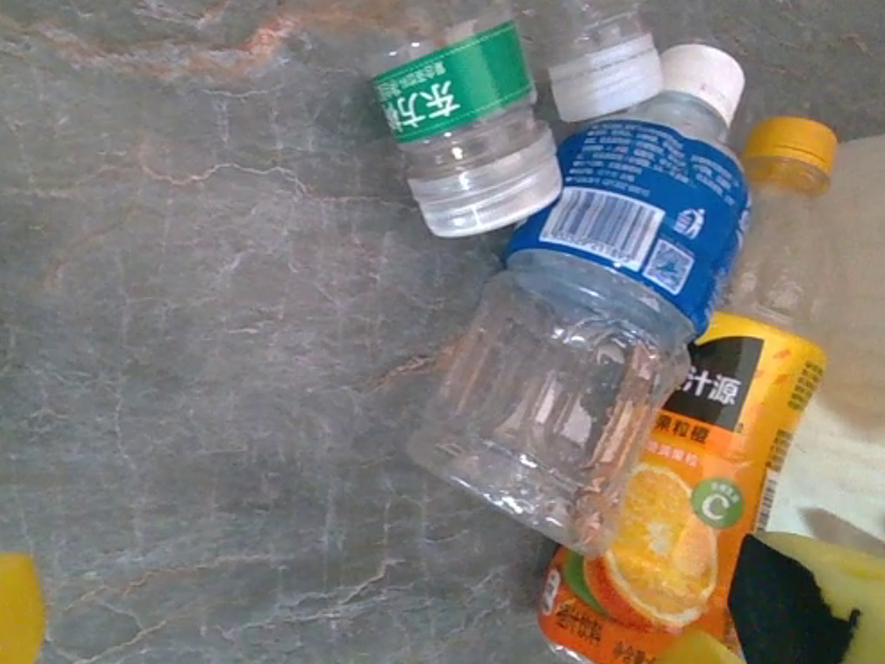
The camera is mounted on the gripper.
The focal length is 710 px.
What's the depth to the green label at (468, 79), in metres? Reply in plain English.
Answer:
The depth of the green label at (468, 79) is 0.173 m.
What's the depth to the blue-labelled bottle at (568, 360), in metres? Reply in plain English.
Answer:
The depth of the blue-labelled bottle at (568, 360) is 0.194 m.
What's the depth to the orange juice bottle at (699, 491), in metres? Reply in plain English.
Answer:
The depth of the orange juice bottle at (699, 491) is 0.222 m.
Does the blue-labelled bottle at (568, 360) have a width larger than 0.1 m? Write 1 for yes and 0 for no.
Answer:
0
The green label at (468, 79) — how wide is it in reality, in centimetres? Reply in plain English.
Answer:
The width across the green label at (468, 79) works out to 1.8 cm.
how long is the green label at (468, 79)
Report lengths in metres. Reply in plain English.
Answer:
Tip to tip, the green label at (468, 79) measures about 0.038 m.
